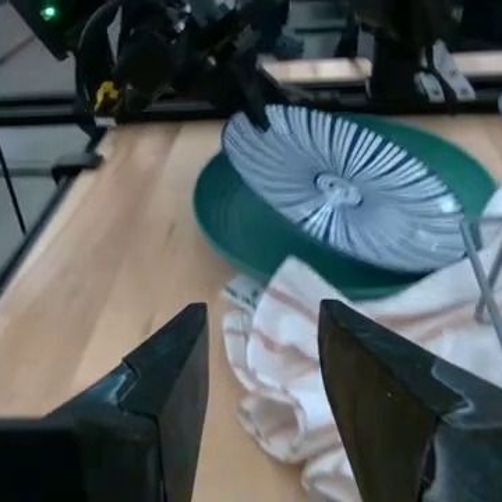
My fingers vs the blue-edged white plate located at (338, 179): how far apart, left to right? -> right by 9.1 cm
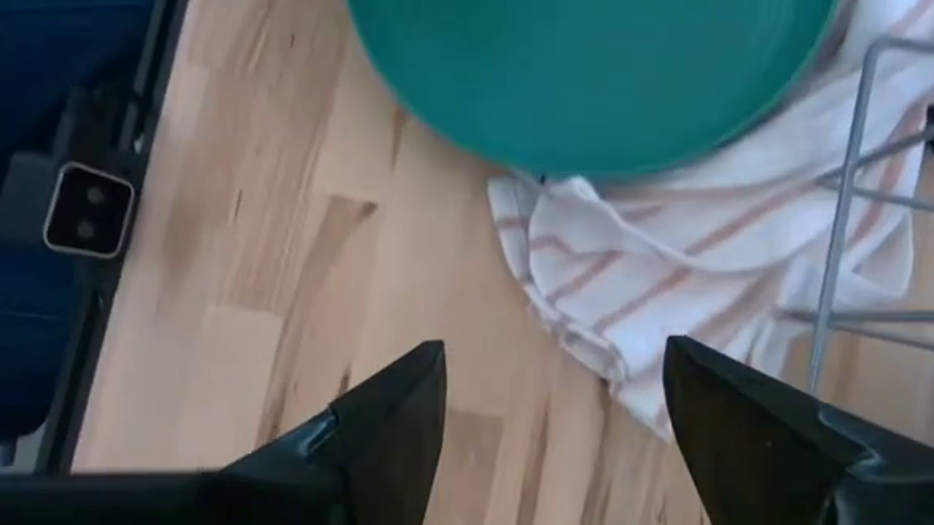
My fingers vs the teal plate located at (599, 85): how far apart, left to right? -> right by 3.9 cm
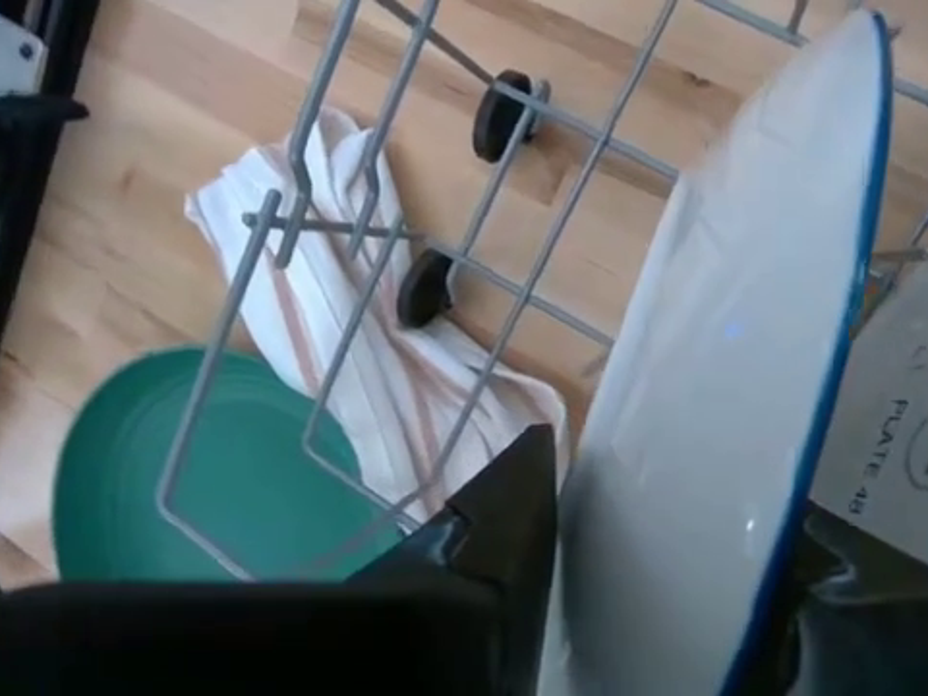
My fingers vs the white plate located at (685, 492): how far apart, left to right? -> right by 0.5 cm
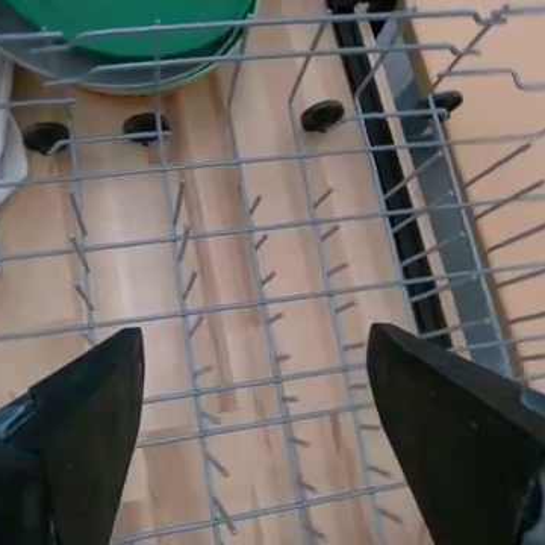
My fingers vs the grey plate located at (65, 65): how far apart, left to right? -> left by 13.7 cm
